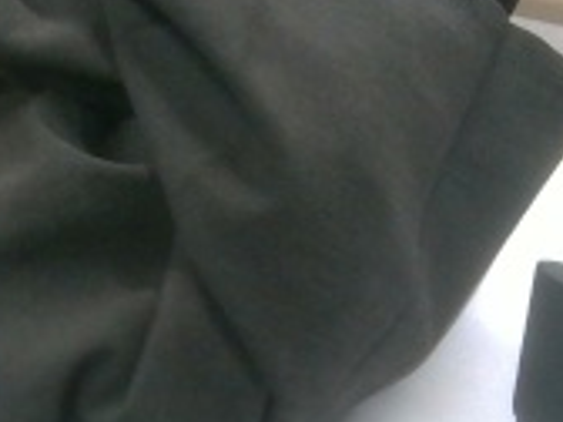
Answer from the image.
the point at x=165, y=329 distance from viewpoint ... 0.175m
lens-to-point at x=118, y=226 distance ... 0.179m
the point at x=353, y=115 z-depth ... 0.181m
